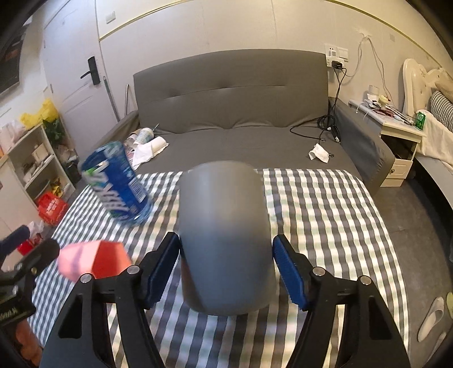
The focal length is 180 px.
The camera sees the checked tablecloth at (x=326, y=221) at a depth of 194 millimeters.
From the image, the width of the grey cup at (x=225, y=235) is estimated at 57 millimeters.
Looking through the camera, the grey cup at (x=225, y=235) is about 94 millimeters away.
